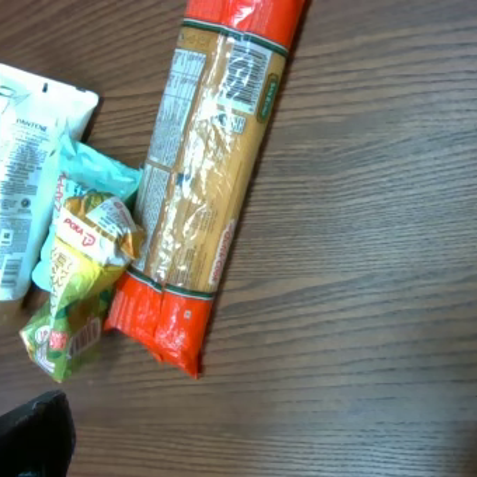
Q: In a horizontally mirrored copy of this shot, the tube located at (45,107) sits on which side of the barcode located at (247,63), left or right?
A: Right.
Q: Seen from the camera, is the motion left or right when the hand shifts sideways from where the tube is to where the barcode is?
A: Right.
